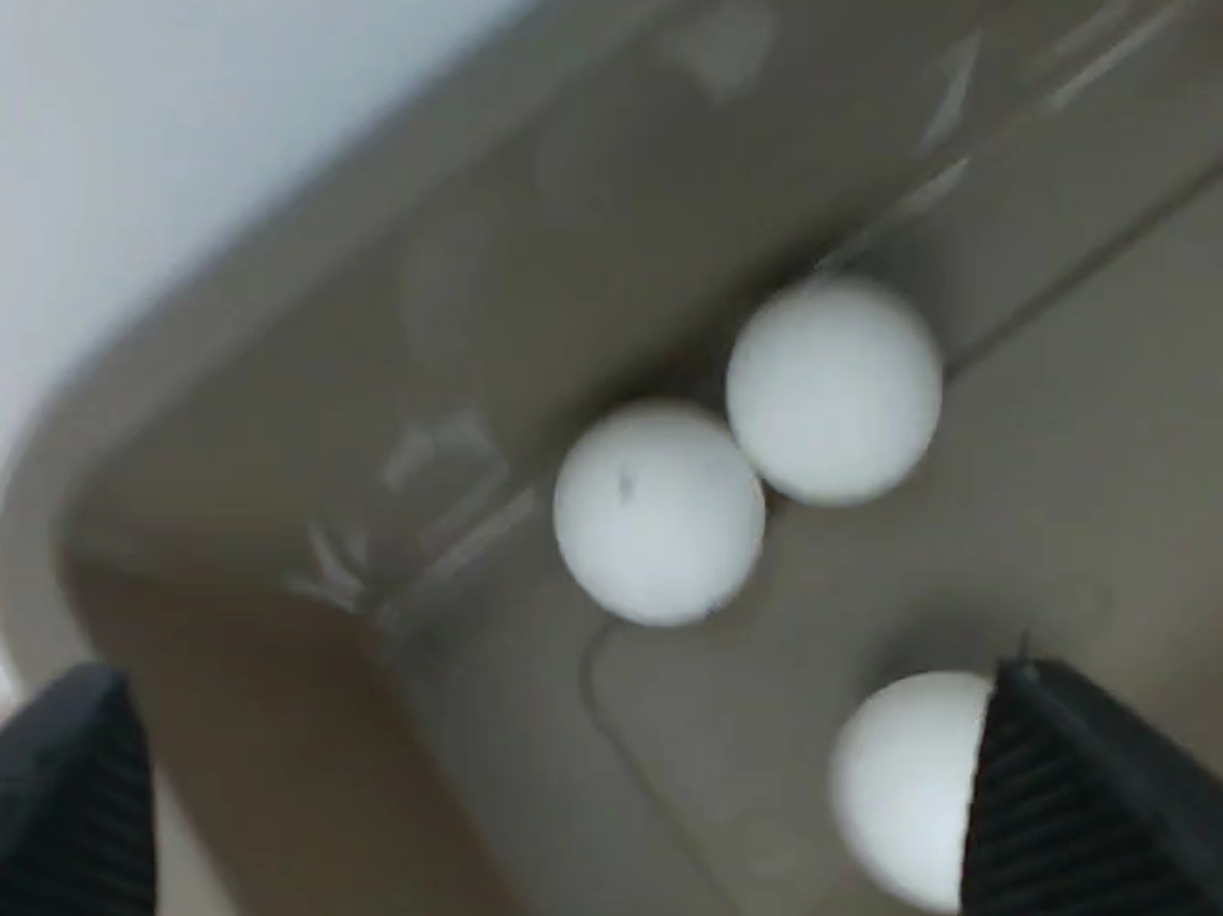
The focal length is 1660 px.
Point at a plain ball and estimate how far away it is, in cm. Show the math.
Location: (656, 486)
Endpoints: (610, 417), (708, 614)
Span in pixels = √((708 - 610)² + (614 - 417)²) = 220 px
True span ≈ 4.2 cm
Depth = focal length × true span / span in pixels = 1660 × 4.2 / 220 = 31.7 cm
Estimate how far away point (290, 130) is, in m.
0.278
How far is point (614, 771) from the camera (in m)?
0.332
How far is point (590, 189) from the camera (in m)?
0.299
